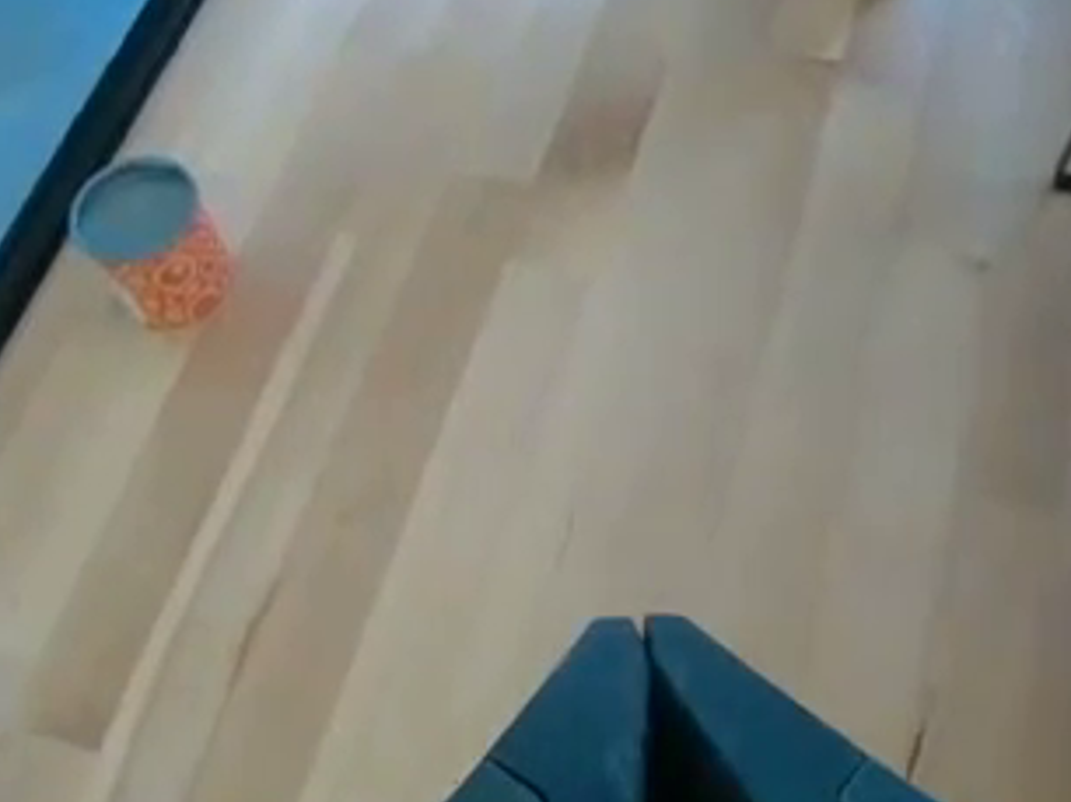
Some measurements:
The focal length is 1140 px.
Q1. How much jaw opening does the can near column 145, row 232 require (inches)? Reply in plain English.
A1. The can near column 145, row 232 is approximately 2.2 inches in width.

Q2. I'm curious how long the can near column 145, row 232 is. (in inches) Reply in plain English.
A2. Lengthwise, the can near column 145, row 232 comes in at around 3.3 inches.

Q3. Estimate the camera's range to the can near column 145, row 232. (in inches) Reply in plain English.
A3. The distance between the lens and the can near column 145, row 232 is 21.6 inches.

